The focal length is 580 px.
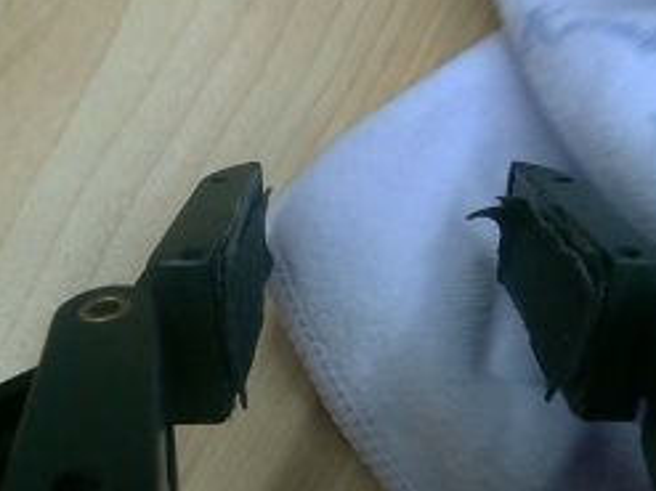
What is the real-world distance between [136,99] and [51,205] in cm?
3.1

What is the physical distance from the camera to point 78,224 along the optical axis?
127 millimetres

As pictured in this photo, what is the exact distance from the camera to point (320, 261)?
109 millimetres

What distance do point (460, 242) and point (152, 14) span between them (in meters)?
0.096

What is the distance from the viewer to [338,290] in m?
0.107

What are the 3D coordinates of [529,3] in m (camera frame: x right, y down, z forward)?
(0.046, -0.055, 0.127)

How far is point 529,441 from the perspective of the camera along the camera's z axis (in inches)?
3.84

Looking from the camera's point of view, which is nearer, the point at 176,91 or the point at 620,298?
the point at 620,298

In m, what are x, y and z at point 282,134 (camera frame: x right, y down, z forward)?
(-0.011, -0.026, 0.136)

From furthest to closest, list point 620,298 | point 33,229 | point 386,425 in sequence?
point 33,229, point 386,425, point 620,298

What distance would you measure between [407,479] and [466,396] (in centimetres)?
1.7

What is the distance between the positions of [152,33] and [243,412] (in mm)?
93

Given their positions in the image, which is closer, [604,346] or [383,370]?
[604,346]

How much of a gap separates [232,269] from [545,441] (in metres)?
0.061

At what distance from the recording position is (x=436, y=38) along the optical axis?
0.146m

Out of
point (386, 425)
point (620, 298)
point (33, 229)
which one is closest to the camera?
point (620, 298)

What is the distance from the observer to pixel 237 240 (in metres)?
0.083

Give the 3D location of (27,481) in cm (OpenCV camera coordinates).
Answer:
(-2.6, 2.0, 5.1)

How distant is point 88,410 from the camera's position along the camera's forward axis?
0.058 m

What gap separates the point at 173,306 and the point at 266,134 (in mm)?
69

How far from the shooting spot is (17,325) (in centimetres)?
12.1

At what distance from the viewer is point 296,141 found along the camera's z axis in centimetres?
13.5
